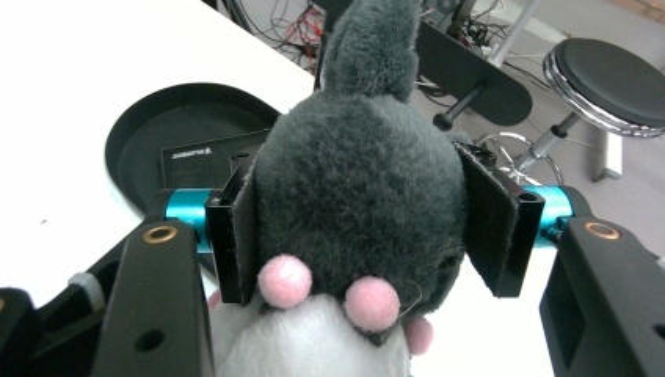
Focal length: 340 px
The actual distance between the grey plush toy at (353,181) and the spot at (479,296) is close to 0.27 metres.
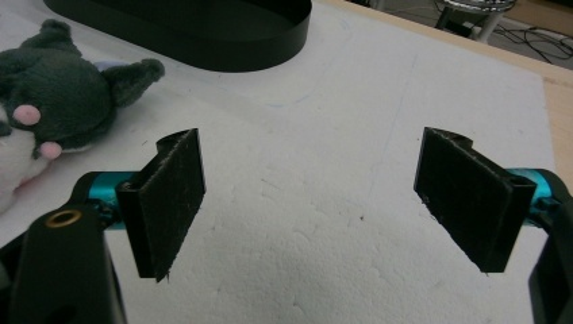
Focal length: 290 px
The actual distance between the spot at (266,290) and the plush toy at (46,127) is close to 0.14 metres.
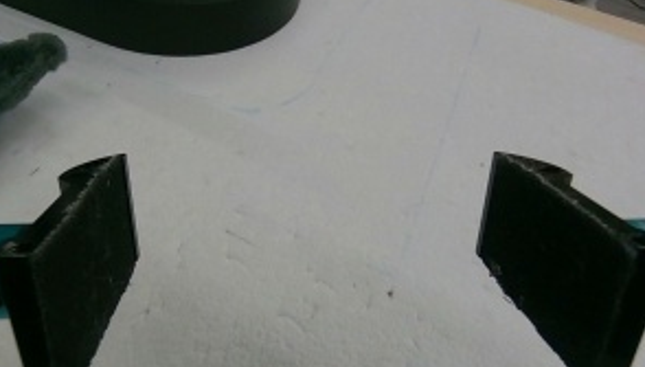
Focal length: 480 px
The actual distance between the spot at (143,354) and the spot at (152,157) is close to 0.09 metres.
